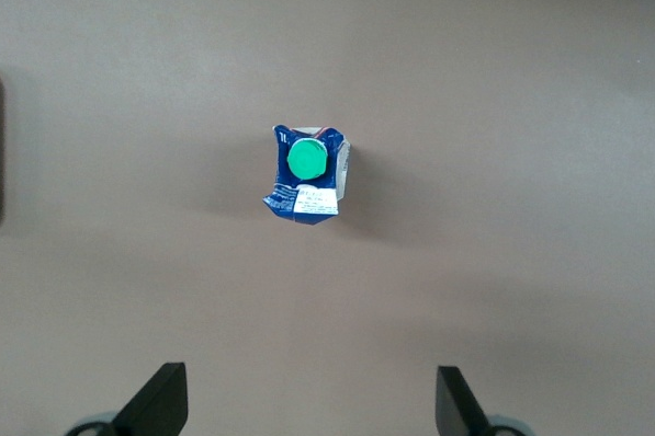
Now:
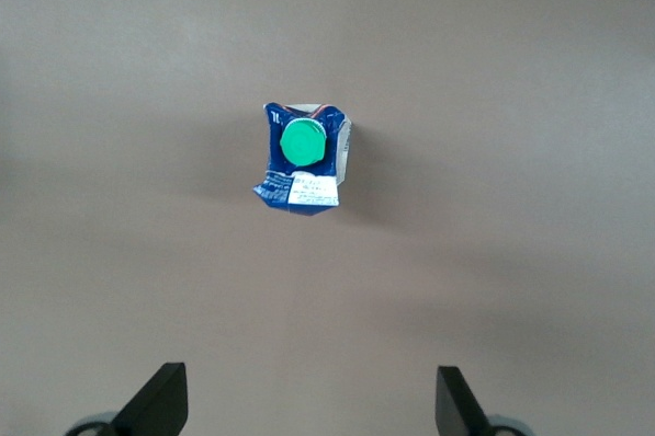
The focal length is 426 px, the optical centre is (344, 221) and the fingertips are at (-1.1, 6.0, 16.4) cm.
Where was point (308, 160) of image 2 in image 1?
[311, 174]
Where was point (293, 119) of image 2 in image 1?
[298, 139]
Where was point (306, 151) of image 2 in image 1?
[310, 167]
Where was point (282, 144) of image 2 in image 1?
[289, 160]
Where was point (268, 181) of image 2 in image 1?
[276, 192]
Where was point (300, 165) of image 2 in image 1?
[304, 179]
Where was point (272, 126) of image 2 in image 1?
[280, 145]
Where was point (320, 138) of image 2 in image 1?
[322, 155]
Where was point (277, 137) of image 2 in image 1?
[284, 154]
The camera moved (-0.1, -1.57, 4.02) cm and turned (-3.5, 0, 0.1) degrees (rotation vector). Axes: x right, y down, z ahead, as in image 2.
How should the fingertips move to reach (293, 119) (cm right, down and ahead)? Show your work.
Same point in image 1: (298, 139)
Lens distortion: small
Corrected for the turn = (298, 139) rotated by (3.5, 0, -0.1) degrees = (297, 112)
Parallax in y = 112 - 119 = -7 px, too small to triangulate
Estimated depth ~ 30.6 cm
Right of the camera = (x - centre x) * depth / focal length = (293 - 344) * 30.6 / 426 = -3.7 cm
Down from the camera = (y - centre y) * depth / focal length = (119 - 221) * 30.6 / 426 = -7.3 cm
Offset = (right, down, depth) - fingertips = (-3.7, -7.3, 30.6) - (-1.1, 6.0, 16.4) = (-2.6, -13.3, 14.2) cm
Is that point where the fingertips would close? no
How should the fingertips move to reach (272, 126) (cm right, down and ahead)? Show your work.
Same point in image 1: (280, 145)
Lens distortion: small
Corrected for the turn = (280, 145) rotated by (3.5, 0, -0.1) degrees = (279, 118)
Parallax in y = 118 - 126 = -8 px, too small to triangulate
Estimated depth ~ 30.8 cm
Right of the camera = (x - centre x) * depth / focal length = (272 - 344) * 30.8 / 426 = -5.2 cm
Down from the camera = (y - centre y) * depth / focal length = (126 - 221) * 30.8 / 426 = -6.9 cm
Offset = (right, down, depth) - fingertips = (-5.2, -6.9, 30.8) - (-1.1, 6.0, 16.4) = (-4.1, -12.9, 14.4) cm
Is that point where the fingertips would close? no
